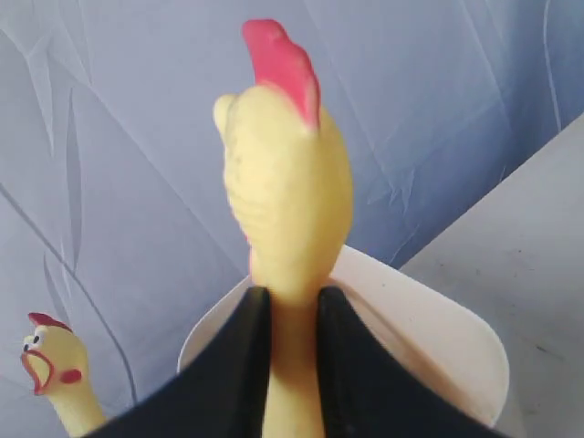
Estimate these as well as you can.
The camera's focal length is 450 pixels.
For this image, determine the depth of the point at [415, 360]. Roughly is fine. Tell me briefly.
Approximately 386 millimetres.
Who's farther from the camera here, the point at [20, 151] or the point at [432, 392]? Tell me briefly.
That would be the point at [20, 151].
Report the depth value at the head-and-neck chicken @ [287, 182]. Roughly is fine. Tell me briefly. Don't guess: give "n/a" if it isn't shown.
97 millimetres, roughly.
